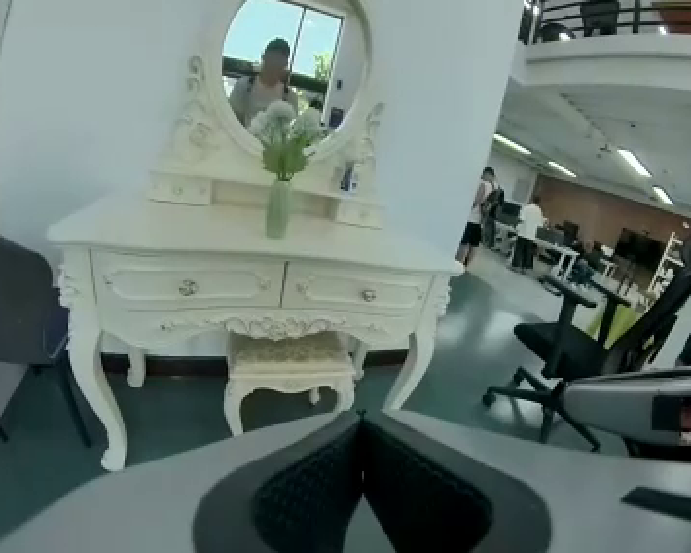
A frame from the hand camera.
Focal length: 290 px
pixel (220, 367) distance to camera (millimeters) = 1176
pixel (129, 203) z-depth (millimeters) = 663
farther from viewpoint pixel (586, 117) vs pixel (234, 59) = pixel (586, 117)
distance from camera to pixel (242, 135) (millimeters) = 805
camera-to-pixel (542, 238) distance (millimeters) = 5062
